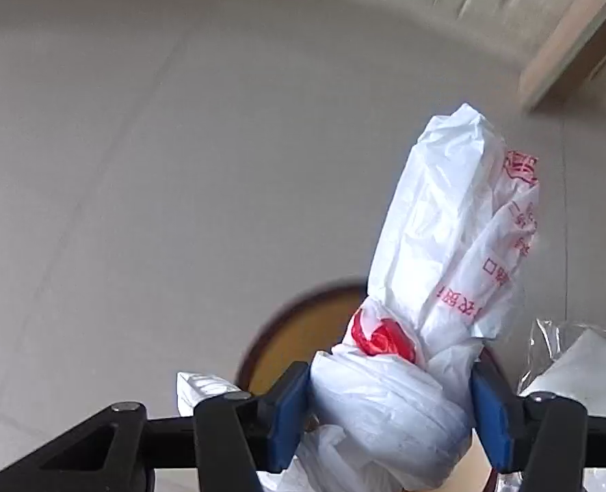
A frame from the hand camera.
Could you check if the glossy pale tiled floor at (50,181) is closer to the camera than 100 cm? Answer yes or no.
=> yes
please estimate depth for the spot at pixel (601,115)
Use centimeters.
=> I'd estimate 103.5 cm.
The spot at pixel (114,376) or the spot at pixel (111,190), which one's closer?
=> Closer: the spot at pixel (114,376)
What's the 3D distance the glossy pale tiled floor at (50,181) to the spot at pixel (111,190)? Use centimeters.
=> roughly 10.3 cm
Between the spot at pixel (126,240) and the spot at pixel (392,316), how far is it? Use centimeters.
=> My estimate is 61.5 cm.
